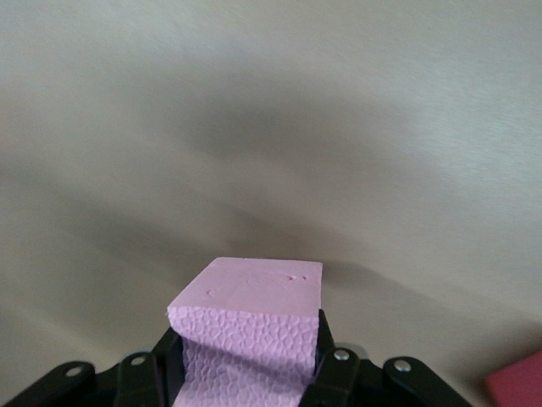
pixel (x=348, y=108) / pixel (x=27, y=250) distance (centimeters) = 28
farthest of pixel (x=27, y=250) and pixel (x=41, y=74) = pixel (x=27, y=250)
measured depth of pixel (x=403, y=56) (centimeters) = 17
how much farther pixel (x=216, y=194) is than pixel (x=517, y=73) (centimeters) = 6
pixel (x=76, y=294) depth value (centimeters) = 27
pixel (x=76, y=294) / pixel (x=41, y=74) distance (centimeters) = 17
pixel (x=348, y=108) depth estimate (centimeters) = 18
